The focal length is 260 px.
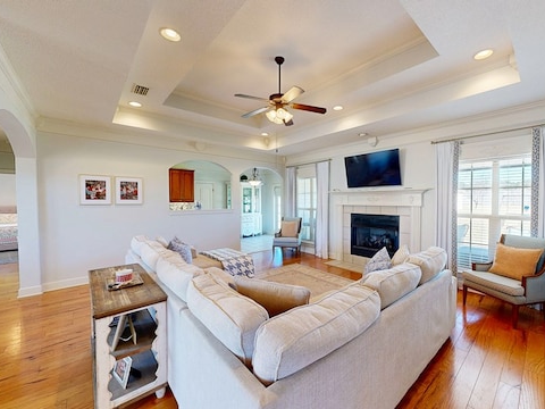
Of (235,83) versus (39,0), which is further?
(235,83)

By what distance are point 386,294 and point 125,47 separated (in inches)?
109

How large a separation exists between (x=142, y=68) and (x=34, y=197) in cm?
270

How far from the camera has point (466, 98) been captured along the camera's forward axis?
2.78 m

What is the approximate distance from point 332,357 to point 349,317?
0.64ft

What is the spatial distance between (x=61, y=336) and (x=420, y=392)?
340cm

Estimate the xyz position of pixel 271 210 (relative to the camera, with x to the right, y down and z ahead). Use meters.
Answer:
(0.08, 0.25, 10.16)

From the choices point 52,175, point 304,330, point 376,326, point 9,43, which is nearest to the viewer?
point 304,330

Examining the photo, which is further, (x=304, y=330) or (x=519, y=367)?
(x=519, y=367)

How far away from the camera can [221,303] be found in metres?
1.32

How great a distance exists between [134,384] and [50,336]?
5.37ft

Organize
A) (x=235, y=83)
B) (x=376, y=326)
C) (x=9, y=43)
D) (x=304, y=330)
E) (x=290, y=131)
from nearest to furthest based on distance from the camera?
1. (x=304, y=330)
2. (x=376, y=326)
3. (x=9, y=43)
4. (x=235, y=83)
5. (x=290, y=131)

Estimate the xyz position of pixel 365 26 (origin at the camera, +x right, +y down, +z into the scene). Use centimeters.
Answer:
(90, -170, 236)

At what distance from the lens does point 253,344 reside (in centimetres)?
115

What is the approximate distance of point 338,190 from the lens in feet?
18.4

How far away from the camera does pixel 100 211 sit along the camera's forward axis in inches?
188

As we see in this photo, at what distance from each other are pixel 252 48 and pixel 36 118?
3.46m

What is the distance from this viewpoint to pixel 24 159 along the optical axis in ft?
13.6

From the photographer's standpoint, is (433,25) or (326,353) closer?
(326,353)

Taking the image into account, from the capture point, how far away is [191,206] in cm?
853

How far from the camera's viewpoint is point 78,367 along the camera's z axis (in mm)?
2369

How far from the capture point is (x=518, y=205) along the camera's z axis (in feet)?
10.2

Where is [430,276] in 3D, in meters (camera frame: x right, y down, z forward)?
(1.35, 0.61, 2.01)
